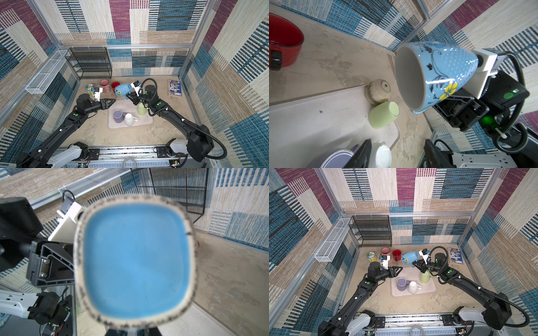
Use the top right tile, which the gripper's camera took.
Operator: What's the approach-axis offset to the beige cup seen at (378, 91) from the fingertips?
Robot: 10 inches along the approach axis.
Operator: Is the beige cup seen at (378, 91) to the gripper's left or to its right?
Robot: Left, as far as I can tell.
